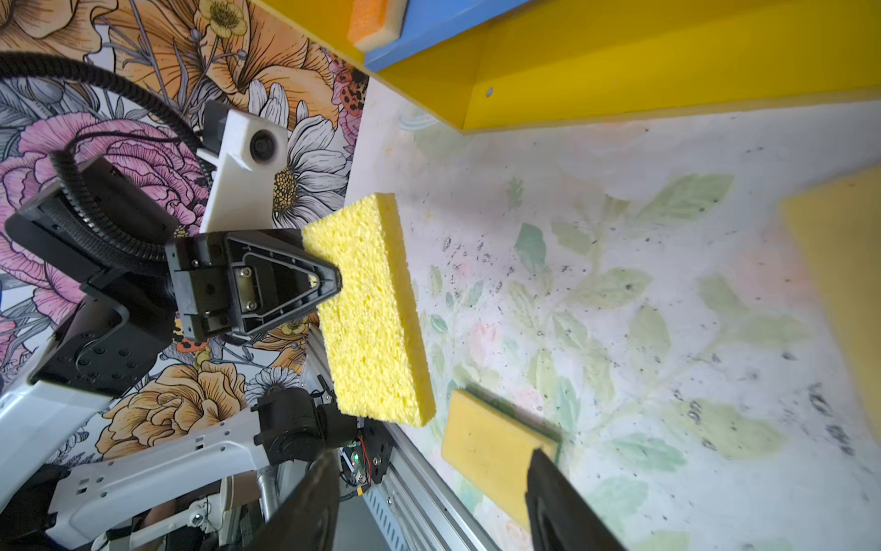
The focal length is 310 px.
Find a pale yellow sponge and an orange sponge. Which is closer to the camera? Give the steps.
Pale yellow sponge: at (371, 331), depth ≈ 17.9 cm
Orange sponge: at (377, 16), depth ≈ 22.6 cm
Comparison: 17.9 < 22.6
Answer: pale yellow sponge
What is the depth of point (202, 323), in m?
0.203
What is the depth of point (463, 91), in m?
0.358
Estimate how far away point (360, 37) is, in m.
0.255
